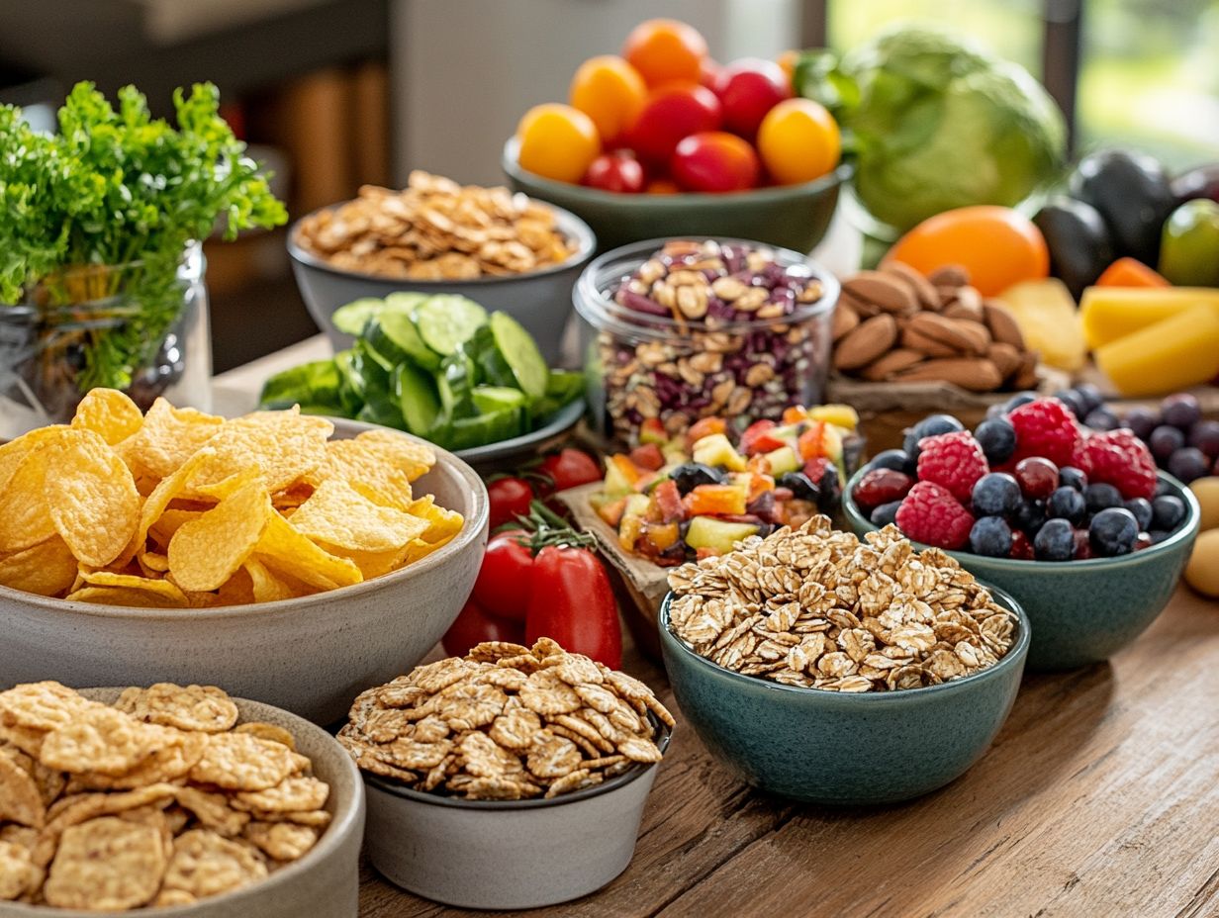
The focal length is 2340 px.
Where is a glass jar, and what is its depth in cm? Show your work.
Pixel: (707, 344)
Opposite edges: (585, 354), (831, 320)
Span in pixels = sqrt((831 - 585)**2 + (354 - 320)**2) = 248 px
True span ~ 12.1 cm
Depth = focal length * true span / span in pixels = 2340 * 12.1 / 248 = 114.2 cm
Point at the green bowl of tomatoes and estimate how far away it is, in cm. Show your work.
Pixel: (692, 209)
Opposite edges: (514, 189), (830, 219)
Span in pixels = sqrt((830 - 514)**2 + (219 - 189)**2) = 317 px
True span ~ 18.4 cm
Depth = focal length * true span / span in pixels = 2340 * 18.4 / 317 = 135.8 cm
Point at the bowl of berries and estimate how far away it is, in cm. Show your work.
Pixel: (1040, 519)
Opposite edges: (879, 454), (1176, 578)
Span in pixels = sqrt((1176 - 879)**2 + (578 - 454)**2) = 322 px
True span ~ 13.9 cm
Depth = focal length * true span / span in pixels = 2340 * 13.9 / 322 = 101.0 cm
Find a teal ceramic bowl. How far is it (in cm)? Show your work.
Pixel: (842, 725)
Opposite edges: (685, 718), (996, 729)
Span in pixels = sqrt((996 - 685)**2 + (729 - 718)**2) = 311 px
True span ~ 12.1 cm
Depth = focal length * true span / span in pixels = 2340 * 12.1 / 311 = 91.0 cm
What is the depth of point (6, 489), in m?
0.93
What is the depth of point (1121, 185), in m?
1.40
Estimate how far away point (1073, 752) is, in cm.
98.0
